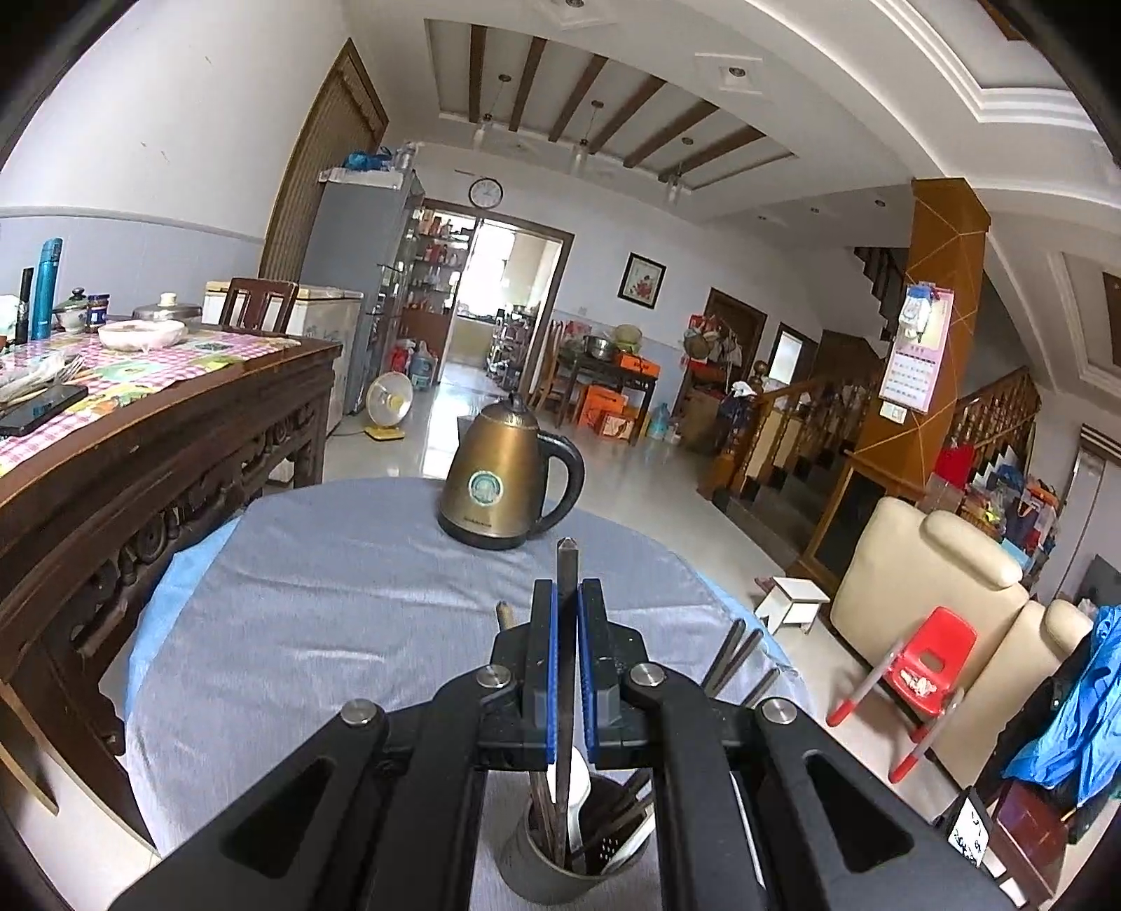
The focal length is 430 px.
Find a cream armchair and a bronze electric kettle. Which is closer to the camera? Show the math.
Cream armchair: at (912, 561), depth ≈ 135.9 cm
Bronze electric kettle: at (492, 501), depth ≈ 62.9 cm
Compare the depths: 62.9 < 135.9
Answer: bronze electric kettle
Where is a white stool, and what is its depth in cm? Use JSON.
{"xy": [796, 599], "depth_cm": 166.4}
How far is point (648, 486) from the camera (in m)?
3.299
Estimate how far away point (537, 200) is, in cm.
397.0
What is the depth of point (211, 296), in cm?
118.7
